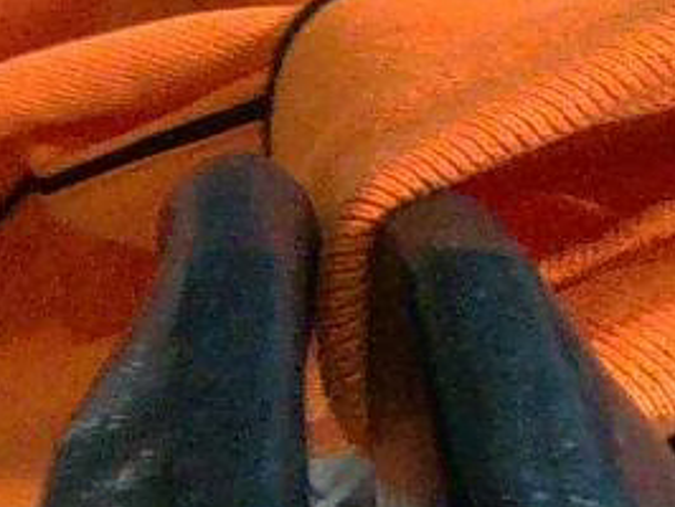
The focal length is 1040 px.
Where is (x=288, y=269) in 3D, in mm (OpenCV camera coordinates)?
(-4, 1, 75)

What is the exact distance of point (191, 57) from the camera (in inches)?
6.32

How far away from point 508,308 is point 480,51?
0.043 meters

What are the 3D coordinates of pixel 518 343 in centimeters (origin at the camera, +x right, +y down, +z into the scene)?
(1.1, 0.6, 6.9)

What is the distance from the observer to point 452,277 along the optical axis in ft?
0.245

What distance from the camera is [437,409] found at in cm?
6.8

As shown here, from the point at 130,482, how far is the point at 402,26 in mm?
77

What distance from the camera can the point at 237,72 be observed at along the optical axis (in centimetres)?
16.1

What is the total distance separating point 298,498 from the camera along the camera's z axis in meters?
0.063

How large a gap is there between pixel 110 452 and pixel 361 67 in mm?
66

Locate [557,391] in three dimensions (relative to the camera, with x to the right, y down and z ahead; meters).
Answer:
(0.013, 0.008, 0.067)

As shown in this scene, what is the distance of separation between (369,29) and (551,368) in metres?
0.070

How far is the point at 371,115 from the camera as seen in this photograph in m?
0.101

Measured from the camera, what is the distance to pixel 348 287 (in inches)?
3.46

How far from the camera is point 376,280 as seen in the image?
0.281 feet

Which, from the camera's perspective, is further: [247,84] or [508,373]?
[247,84]

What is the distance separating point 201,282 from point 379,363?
0.059ft

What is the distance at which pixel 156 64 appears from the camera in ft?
0.531

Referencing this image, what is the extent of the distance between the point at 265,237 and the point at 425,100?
28 millimetres
